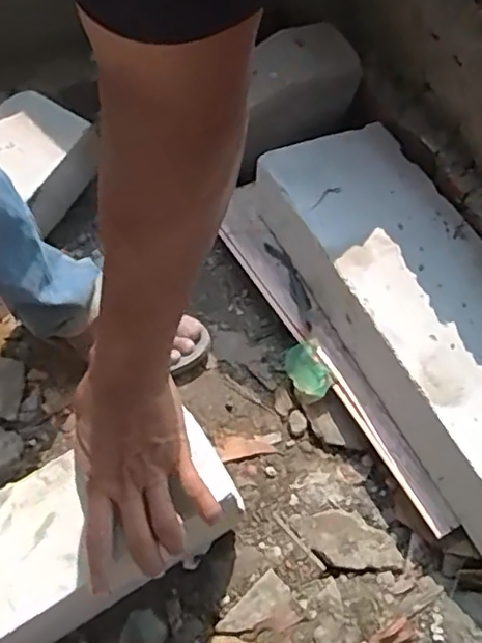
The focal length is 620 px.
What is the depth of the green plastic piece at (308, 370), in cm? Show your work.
Edges: (290, 347), (322, 397)
True size ≈ 7.4 cm
Apparent size = √((322 − 290)² + (397 − 347)²) = 59 px
Depth = focal length × true size ÷ apparent size = 620 × 7.4 ÷ 59 = 77.8 cm
